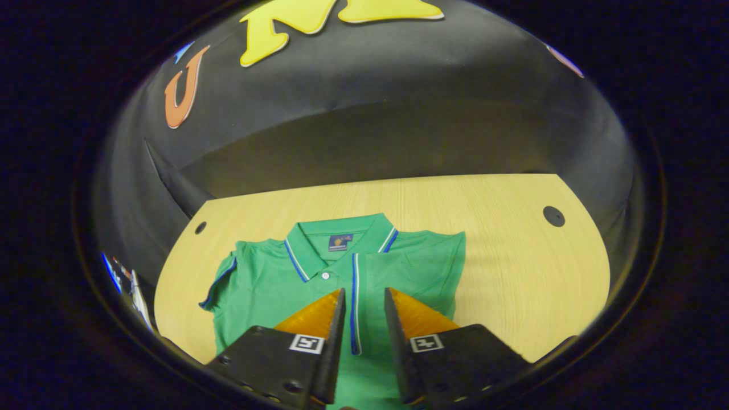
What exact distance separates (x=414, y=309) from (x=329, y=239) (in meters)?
0.192

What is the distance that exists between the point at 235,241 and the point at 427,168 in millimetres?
420

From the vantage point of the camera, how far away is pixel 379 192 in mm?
346

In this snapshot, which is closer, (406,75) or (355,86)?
(406,75)

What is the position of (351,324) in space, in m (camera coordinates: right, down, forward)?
(-0.016, 0.142, 0.162)

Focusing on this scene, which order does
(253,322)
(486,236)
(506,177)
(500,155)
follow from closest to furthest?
(253,322) → (486,236) → (500,155) → (506,177)

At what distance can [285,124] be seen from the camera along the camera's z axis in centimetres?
25.1

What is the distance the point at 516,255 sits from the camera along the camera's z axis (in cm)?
18.1

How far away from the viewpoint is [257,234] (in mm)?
310

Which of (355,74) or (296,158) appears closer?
(355,74)

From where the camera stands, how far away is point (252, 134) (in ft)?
0.883

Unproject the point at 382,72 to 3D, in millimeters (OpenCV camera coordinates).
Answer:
(22, -203, 171)

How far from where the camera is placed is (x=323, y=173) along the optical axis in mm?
357

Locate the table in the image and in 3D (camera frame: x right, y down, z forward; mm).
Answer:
(512, 256), at (204, 73, 182)

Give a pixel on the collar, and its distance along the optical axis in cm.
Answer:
[340, 242], 26.3 cm

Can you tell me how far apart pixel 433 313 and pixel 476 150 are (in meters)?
0.301

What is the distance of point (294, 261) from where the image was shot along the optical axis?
9.50 inches

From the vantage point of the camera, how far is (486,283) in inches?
6.64

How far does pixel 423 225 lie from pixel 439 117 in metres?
0.189
